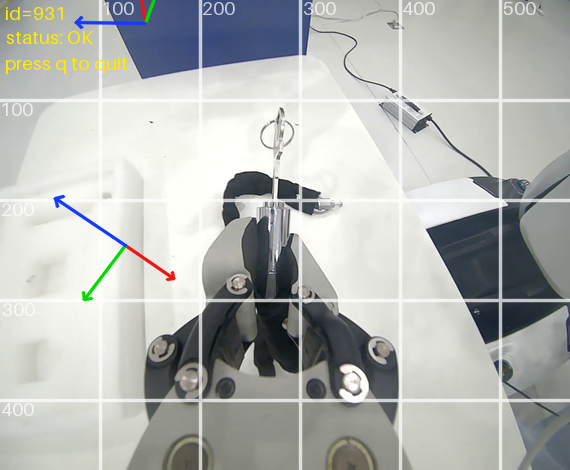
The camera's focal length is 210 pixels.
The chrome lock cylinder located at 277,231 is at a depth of 4.5in.
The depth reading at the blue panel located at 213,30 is 16.7in.
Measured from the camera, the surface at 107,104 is 15.4in away.
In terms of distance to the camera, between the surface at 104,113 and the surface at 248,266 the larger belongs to the surface at 104,113.
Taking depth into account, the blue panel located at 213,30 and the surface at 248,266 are 22.5in apart.
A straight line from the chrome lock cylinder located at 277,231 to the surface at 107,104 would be 19.7in long.
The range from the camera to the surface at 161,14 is 15.0in.
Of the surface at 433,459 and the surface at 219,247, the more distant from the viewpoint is the surface at 433,459.
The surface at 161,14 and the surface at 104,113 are 9.0in apart.
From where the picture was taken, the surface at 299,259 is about 4.1in away.
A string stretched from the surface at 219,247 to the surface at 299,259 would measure 1.5in.
